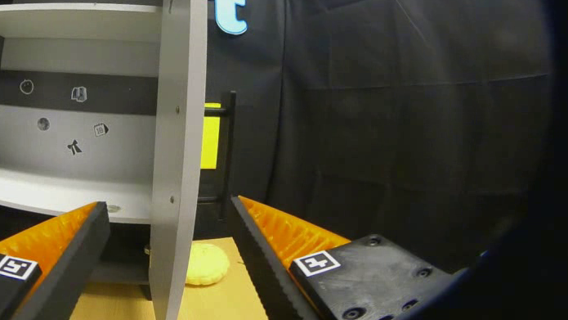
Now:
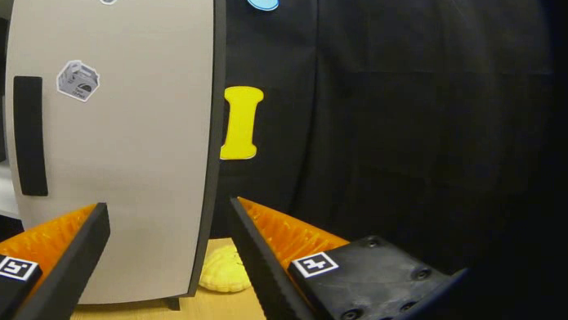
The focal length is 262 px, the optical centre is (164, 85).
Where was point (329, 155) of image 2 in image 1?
[295, 165]
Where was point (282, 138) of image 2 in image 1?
[252, 150]
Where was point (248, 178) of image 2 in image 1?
[215, 186]
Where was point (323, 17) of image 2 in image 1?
[289, 39]
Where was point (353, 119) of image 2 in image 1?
[316, 131]
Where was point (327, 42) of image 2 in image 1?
[292, 61]
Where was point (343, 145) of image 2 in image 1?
[308, 155]
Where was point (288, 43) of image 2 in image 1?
[255, 63]
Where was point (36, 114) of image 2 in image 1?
moved
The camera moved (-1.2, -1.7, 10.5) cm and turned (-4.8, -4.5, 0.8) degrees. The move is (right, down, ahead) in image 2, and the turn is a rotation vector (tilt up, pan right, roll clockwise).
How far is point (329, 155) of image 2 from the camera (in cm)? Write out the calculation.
Same point in image 1: (295, 165)
Lens distortion: too large to triangulate
Estimated depth ≈ 90.4 cm
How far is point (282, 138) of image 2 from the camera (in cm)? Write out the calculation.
Same point in image 1: (252, 150)
Lens distortion: too large to triangulate
Estimated depth ≈ 101.7 cm
